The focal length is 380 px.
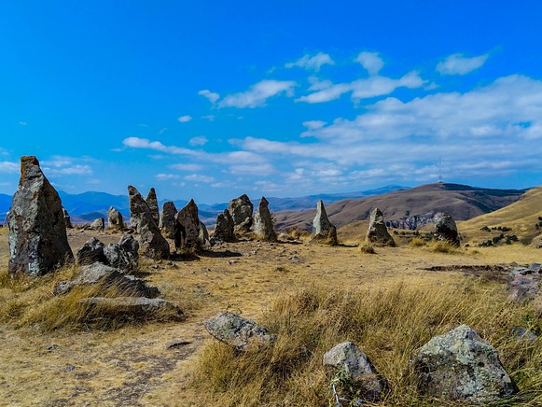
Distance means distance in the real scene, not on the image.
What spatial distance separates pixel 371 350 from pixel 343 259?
10.6m

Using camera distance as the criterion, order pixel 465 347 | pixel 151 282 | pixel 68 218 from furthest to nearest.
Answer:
pixel 68 218 > pixel 151 282 > pixel 465 347

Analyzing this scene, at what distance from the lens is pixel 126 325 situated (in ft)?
20.9

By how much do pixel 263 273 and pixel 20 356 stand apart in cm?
723

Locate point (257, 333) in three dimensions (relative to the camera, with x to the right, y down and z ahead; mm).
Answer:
(-159, 1579, 4521)

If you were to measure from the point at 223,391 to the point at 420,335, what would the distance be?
7.86ft

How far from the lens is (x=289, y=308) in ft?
18.4

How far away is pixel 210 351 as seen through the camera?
445 cm

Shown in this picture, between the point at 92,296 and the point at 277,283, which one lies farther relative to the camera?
the point at 277,283

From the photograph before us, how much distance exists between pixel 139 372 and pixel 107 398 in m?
0.66

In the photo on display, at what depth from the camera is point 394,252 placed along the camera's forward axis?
17.2 meters

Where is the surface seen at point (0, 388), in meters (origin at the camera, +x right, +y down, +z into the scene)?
(-3.09, 2.12, 4.23)

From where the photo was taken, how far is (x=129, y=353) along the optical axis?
17.6 ft

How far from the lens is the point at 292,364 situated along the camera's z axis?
419 cm

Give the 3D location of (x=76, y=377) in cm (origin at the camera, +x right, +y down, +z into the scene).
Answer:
(-238, 214, 455)

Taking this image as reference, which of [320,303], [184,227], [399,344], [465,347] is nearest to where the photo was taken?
[465,347]

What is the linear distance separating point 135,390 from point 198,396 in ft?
2.68

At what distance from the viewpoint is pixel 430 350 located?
3626 mm

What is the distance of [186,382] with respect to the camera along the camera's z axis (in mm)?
4313

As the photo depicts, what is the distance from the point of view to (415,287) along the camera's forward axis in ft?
20.2

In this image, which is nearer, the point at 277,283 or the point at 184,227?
the point at 277,283

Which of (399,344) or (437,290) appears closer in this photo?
(399,344)

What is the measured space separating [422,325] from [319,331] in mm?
1274
